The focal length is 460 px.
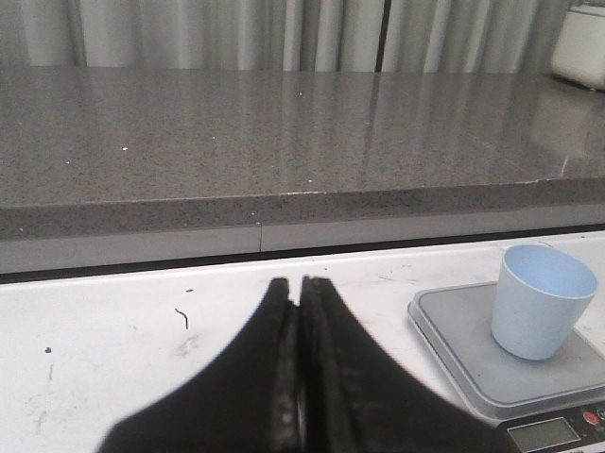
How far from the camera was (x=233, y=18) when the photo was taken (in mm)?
1040

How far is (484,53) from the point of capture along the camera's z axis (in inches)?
47.88

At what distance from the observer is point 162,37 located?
1.053 m

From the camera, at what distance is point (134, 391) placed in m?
0.405

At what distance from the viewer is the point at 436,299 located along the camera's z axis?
47.9cm

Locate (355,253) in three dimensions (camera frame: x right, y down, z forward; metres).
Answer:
(0.070, 0.063, 0.612)

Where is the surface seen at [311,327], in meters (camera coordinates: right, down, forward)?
(0.002, 0.027, 0.101)

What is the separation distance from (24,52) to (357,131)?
74.5 centimetres

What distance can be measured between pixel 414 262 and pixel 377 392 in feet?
1.798

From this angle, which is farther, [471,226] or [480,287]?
[471,226]

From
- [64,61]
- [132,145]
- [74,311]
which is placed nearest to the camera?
[74,311]

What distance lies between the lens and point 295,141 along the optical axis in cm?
69.7

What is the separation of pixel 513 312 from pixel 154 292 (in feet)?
1.202

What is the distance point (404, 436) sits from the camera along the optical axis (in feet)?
0.194

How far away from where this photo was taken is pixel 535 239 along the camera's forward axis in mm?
668

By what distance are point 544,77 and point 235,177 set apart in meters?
0.992

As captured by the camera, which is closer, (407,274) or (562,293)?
(562,293)

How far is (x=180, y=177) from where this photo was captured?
56.3 centimetres

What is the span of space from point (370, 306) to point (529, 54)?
1017 mm

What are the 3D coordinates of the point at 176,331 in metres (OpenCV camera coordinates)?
(-0.128, 0.127, 0.469)

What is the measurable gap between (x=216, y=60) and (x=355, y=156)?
0.588m

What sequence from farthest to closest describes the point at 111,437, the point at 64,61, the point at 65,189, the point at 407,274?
the point at 64,61 > the point at 407,274 > the point at 65,189 > the point at 111,437
